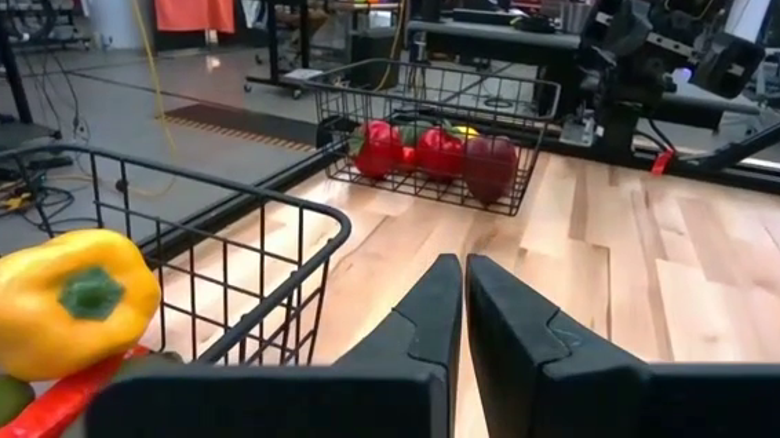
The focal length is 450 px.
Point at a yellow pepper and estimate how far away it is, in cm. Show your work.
Position in the image: (68, 292)
Opposite edges: (43, 244), (88, 366)
Size in pixels = √((88 - 43)² + (366 - 244)²) = 130 px
Physical size ≈ 6.4 cm
Depth = focal length × physical size / size in pixels = 450 × 6.4 / 130 = 22.2 cm
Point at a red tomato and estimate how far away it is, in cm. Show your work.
Position in the image: (374, 142)
Opposite edges: (352, 161), (400, 137)
Size in pixels = √((400 - 352)² + (161 - 137)²) = 54 px
Physical size ≈ 6.6 cm
Depth = focal length × physical size / size in pixels = 450 × 6.6 / 54 = 55.0 cm
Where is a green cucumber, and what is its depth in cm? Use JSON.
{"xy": [7, 395], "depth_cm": 20.9}
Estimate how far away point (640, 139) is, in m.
0.748
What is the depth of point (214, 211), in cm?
43.5
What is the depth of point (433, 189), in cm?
55.9
